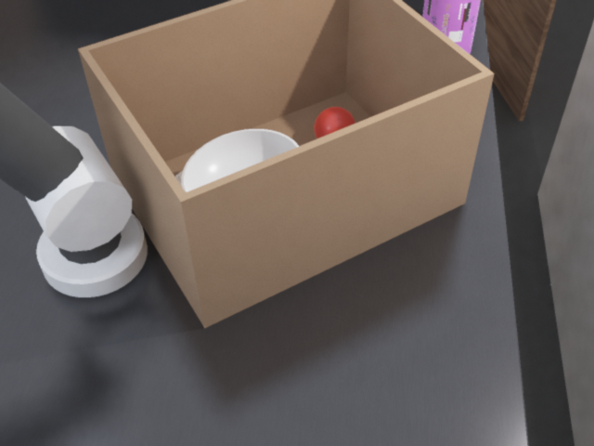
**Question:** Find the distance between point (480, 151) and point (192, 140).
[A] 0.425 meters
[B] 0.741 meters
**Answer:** [A]

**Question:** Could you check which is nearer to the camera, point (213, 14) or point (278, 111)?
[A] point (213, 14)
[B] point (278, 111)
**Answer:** [A]

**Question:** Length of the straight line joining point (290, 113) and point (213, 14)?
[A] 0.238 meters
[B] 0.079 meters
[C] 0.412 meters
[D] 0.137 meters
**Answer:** [A]

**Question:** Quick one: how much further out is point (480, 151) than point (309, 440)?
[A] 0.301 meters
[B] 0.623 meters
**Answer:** [A]

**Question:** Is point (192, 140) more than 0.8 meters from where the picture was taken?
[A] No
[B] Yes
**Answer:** [B]

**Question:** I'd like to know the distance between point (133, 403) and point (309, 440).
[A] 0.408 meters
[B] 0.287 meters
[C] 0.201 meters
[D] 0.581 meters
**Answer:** [C]

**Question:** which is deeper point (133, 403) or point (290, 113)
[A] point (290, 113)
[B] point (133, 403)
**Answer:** [A]

